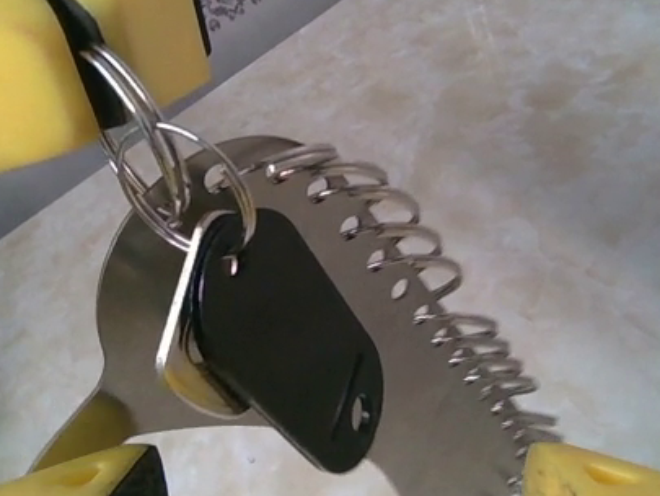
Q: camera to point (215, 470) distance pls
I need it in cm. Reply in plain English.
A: From the viewpoint of this photo, point (215, 470) is 37.5 centimetres away.
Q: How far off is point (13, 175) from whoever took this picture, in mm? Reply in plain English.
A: The depth of point (13, 175) is 698 millimetres.
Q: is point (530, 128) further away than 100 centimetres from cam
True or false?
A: False
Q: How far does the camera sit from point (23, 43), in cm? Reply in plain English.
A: From where the picture was taken, point (23, 43) is about 6.9 centimetres away.
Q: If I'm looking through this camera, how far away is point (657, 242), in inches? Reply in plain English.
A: The range from the camera to point (657, 242) is 14.2 inches.
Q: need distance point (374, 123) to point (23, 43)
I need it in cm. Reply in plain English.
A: The direct distance between point (374, 123) and point (23, 43) works out to 49.4 centimetres.
